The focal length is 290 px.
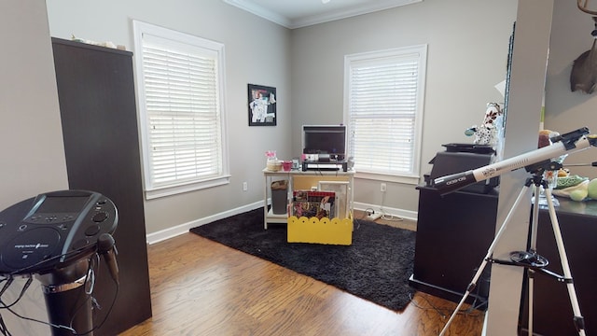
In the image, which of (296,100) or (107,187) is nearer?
(107,187)

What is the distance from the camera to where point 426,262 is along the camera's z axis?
6.96ft

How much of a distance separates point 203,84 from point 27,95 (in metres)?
2.58

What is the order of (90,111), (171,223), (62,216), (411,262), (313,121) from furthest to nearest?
(313,121), (171,223), (411,262), (90,111), (62,216)

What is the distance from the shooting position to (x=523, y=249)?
1.39 metres

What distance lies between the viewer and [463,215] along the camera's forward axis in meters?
1.94

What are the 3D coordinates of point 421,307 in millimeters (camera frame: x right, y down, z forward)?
(831, 944, 1971)

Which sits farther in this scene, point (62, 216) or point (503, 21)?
point (503, 21)

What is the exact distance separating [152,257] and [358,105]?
10.0ft

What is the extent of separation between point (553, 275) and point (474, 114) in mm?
2420

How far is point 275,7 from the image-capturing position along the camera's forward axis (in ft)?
12.6

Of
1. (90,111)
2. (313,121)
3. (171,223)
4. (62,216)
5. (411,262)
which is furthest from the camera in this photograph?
(313,121)

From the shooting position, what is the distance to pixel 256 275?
239 cm

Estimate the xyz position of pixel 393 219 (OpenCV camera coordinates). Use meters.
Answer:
(1.21, 0.66, 3.73)

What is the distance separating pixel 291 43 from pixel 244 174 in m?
2.17

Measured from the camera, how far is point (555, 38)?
2.30m

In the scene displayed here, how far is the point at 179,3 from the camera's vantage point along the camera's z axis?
3023mm

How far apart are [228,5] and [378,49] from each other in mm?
1935

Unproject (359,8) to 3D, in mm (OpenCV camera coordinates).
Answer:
(789, -2055, 3760)

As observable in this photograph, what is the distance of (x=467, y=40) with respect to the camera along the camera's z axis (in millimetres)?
3146

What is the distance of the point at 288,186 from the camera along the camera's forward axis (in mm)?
3373

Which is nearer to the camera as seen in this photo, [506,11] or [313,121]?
[506,11]

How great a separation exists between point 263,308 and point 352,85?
3.08 m
